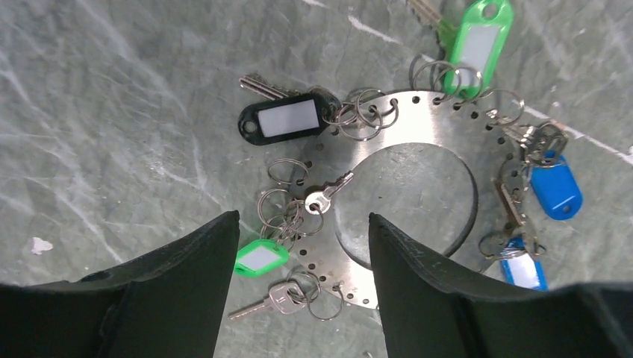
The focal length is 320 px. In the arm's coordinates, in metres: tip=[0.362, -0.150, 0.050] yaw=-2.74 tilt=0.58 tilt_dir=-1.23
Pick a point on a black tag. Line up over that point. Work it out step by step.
Black tag: pixel (287, 118)
Spot straight below the gripper: (302, 191)
Error right in the picture ≈ -0.007 m
Error up in the picture ≈ 0.041 m
Picture right, in the arm's axes = (cos(yaw), sin(yaw)) = (cos(-2.74), sin(-2.74)) = (-0.920, -0.391)
Picture up, in the arm's axes = (-sin(yaw), cos(yaw)) = (0.391, -0.920)
Move = error right · picture right + error up · picture up = -0.007 · (-0.920, -0.391) + 0.041 · (0.391, -0.920) = (0.022, -0.035) m
Target = tip + move = (0.362, -0.150) + (0.022, -0.035) = (0.384, -0.185) m
Distance to move = √(0.022² + (-0.035)²) = 0.041 m
Already lined up (within 0.02 m)? 0.041 ≥ 0.02, so no
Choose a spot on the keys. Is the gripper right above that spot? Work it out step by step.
Keys: pixel (327, 194)
Spot straight below the gripper: (302, 191)
Error right in the picture ≈ 0.014 m
Error up in the picture ≈ -0.002 m
Picture right, in the arm's axes = (cos(yaw), sin(yaw)) = (cos(-2.74), sin(-2.74)) = (-0.920, -0.391)
Picture up, in the arm's axes = (-sin(yaw), cos(yaw)) = (0.391, -0.920)
Move = error right · picture right + error up · picture up = 0.014 · (-0.920, -0.391) + (-0.002) · (0.391, -0.920) = (-0.014, -0.004) m
Target = tip + move = (0.362, -0.150) + (-0.014, -0.004) = (0.348, -0.154) m
Distance to move = √((-0.014)² + (-0.004)²) = 0.015 m
Lined up (within 0.02 m)? 0.015 < 0.02, so yes
